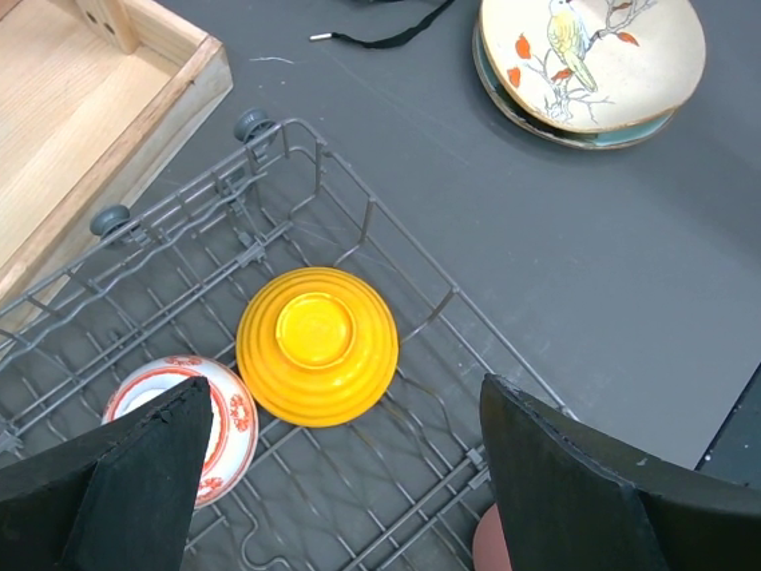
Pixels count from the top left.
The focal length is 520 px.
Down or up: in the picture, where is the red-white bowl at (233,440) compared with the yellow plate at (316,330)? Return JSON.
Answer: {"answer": "down"}
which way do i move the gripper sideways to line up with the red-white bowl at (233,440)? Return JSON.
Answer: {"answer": "left"}
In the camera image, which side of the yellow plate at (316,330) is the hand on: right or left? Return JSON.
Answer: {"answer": "right"}
